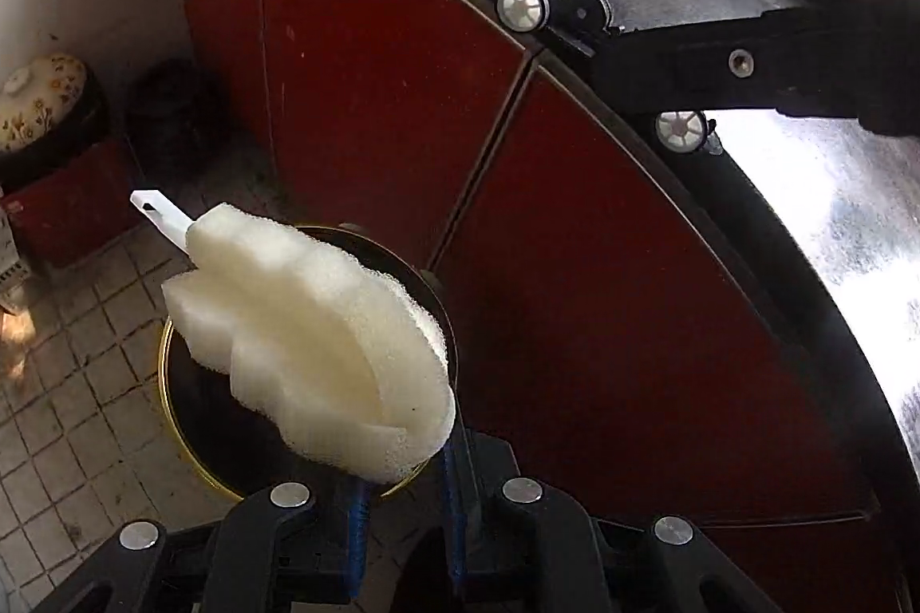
The white foam sponge brush seen at (323,346) has a width of 3.7cm.
The direct distance between the white foam sponge brush seen at (323,346) and the floral ceramic lid seen at (44,90) works out to 86.0cm.
The white foam sponge brush seen at (323,346) is at a depth of 8.9cm.
